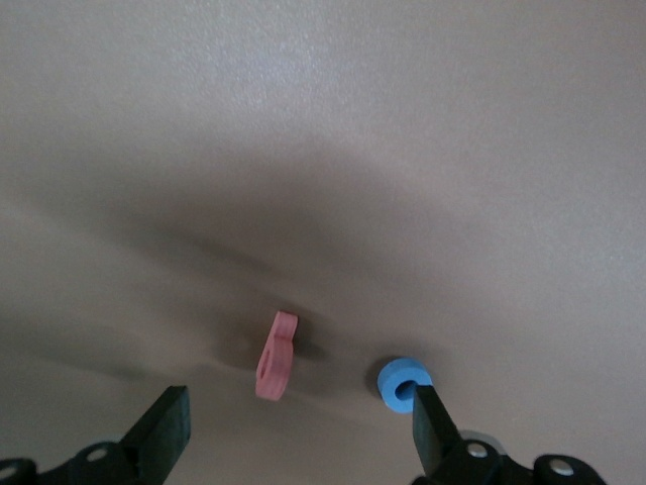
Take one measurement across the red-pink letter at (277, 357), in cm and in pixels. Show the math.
True size: about 3.4 cm
Opposite edges: (266, 398), (289, 315)
Apparent size = sqrt((289 - 266)^2 + (398 - 315)^2) = 86 px
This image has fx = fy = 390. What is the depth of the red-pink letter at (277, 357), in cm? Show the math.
Distance = focal length * true size / apparent size = 390 * 3.4 / 86 = 15.4 cm
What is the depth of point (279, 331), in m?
0.16
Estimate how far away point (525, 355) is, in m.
0.19
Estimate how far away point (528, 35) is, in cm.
14.7
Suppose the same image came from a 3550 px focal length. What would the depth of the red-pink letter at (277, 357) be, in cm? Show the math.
Distance = focal length * true size / apparent size = 3550 * 3.4 / 86 = 140.3 cm
